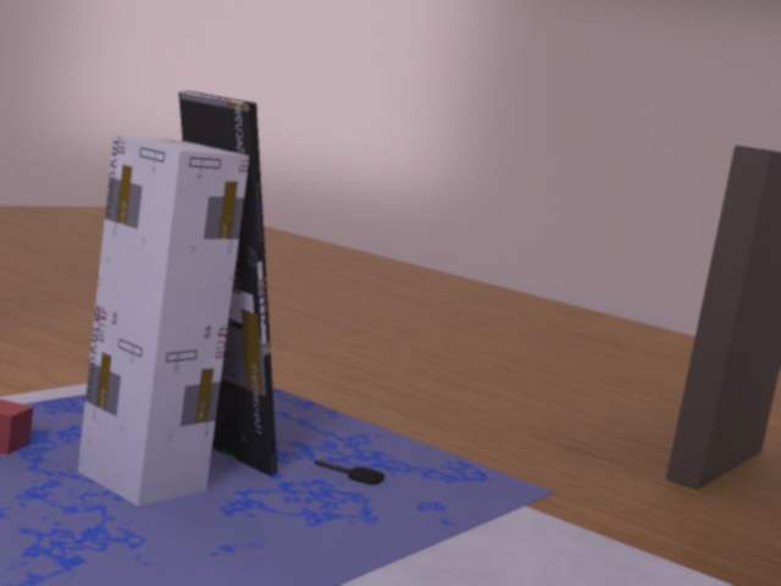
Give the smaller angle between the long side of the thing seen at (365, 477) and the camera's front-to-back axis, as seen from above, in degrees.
Approx. 71°.
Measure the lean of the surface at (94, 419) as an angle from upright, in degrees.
Approx. 0°.
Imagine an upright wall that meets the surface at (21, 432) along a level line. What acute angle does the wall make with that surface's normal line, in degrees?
Approx. 90°.
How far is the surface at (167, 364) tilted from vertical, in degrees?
Approx. 0°.
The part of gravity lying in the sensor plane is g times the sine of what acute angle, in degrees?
Approx. 80°.
